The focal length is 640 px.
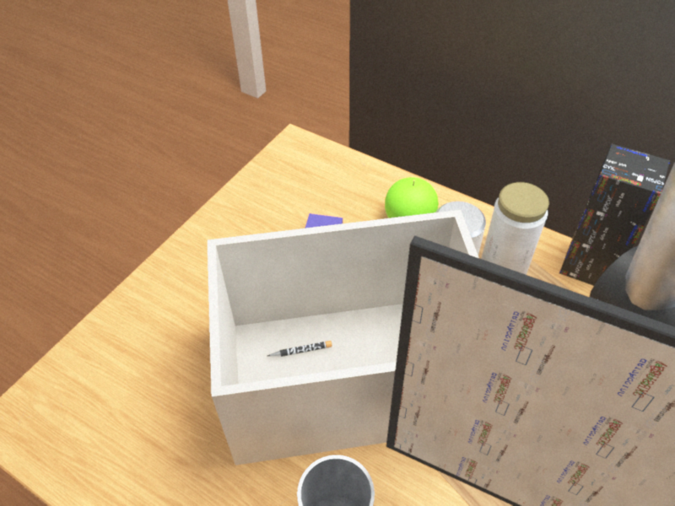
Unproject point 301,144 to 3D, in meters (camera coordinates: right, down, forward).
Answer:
(-0.062, -0.187, 1.099)

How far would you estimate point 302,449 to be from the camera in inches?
28.81

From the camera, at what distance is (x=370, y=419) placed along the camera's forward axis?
0.698 metres

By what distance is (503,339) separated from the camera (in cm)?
43.2

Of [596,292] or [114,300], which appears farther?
[114,300]

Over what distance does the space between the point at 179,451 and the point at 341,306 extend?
273mm

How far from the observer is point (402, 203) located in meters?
0.918

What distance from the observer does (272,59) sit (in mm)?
2383

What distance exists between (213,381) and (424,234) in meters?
0.310

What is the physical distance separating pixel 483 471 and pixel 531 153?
0.730 m

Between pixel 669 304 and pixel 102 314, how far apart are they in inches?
27.96

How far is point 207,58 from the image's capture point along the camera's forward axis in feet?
7.843

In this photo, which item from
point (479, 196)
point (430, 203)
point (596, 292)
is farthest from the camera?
point (479, 196)

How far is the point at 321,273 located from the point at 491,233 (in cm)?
23.4

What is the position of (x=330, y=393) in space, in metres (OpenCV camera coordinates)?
(-0.007, 0.141, 0.637)

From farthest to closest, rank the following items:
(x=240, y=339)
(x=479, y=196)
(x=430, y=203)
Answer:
1. (x=479, y=196)
2. (x=430, y=203)
3. (x=240, y=339)

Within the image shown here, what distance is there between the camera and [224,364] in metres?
0.662

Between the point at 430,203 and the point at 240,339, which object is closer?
the point at 240,339

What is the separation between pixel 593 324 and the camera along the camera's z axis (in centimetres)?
38.1

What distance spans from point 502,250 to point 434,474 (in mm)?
299

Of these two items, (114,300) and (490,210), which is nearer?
(114,300)

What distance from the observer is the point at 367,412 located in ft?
2.243

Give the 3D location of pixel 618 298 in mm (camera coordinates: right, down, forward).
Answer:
(326, 52, 737)
